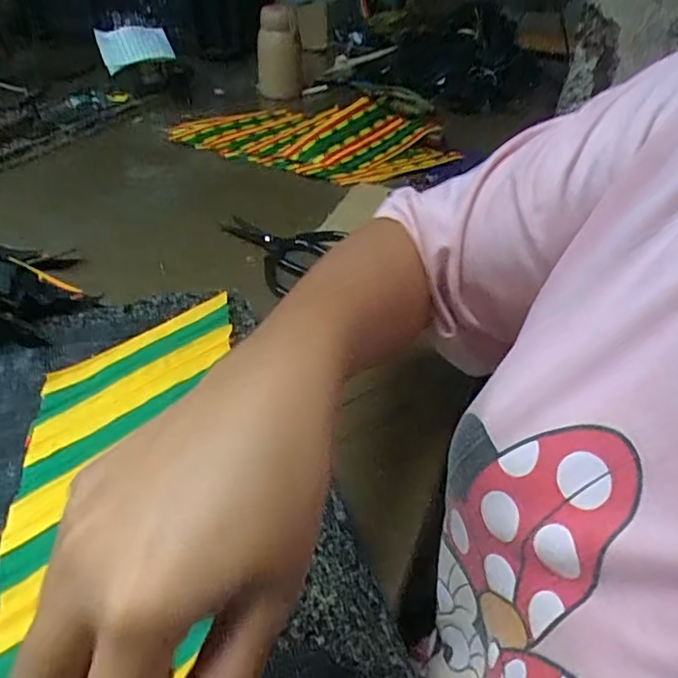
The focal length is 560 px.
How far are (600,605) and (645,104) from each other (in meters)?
0.212

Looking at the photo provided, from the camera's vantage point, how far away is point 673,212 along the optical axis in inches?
8.90

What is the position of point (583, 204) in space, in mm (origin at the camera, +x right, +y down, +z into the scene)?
(117, -65, 269)

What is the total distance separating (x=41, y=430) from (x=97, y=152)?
0.573 m

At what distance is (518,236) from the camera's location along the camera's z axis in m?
0.297

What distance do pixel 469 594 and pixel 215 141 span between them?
2.421ft

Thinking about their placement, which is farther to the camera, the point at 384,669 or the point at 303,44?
the point at 303,44

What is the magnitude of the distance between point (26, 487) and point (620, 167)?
397mm

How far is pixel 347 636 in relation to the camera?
316 mm

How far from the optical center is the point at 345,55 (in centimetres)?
111.1

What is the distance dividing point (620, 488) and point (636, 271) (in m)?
0.089

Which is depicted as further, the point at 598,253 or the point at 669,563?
the point at 598,253

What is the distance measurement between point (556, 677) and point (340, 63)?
44.19 inches

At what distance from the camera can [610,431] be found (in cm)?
21.5

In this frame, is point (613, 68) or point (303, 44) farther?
point (303, 44)

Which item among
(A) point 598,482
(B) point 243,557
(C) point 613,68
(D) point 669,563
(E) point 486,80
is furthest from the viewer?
(E) point 486,80

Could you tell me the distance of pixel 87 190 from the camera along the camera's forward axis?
0.813 meters

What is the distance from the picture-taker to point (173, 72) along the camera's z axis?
39.52 inches

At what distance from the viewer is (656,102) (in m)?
0.247

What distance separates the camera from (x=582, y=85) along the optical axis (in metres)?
0.579

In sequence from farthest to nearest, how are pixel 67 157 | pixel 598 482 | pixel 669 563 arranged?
pixel 67 157 > pixel 598 482 > pixel 669 563

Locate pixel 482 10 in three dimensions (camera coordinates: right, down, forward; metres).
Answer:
(0.271, -0.623, 1.063)

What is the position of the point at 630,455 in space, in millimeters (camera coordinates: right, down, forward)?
(108, 43, 207)
